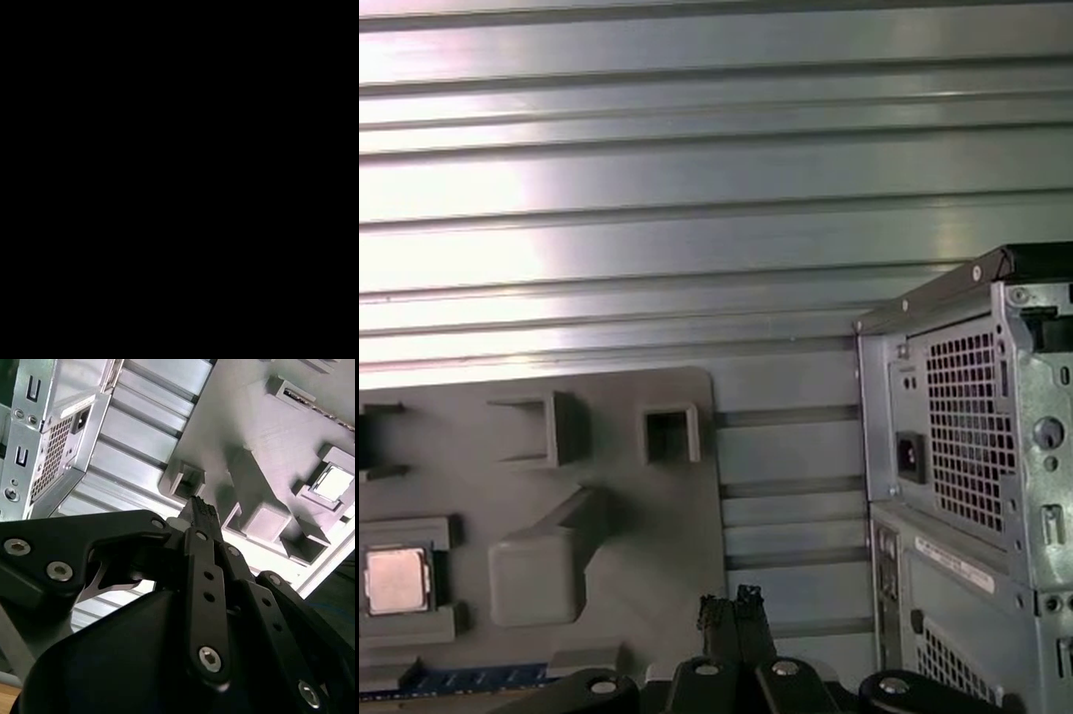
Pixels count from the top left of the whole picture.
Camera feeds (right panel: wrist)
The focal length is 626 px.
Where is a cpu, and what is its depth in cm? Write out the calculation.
Position in the image: (395, 582)
Edges: (396, 545), (399, 613)
Size in the image = √((399 - 396)² + (613 - 545)²) = 68 px
Physical size ≈ 3.6 cm
Depth = focal length · physical size / size in the image = 626 · 3.6 / 68 = 33.1 cm
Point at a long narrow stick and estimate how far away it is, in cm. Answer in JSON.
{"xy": [447, 679], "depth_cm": 32.9}
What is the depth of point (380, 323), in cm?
35.3
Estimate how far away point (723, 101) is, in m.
0.361
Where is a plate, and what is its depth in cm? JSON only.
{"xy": [621, 515], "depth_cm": 34.5}
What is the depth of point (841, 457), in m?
0.353
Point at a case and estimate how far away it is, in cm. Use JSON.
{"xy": [982, 468], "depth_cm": 23.8}
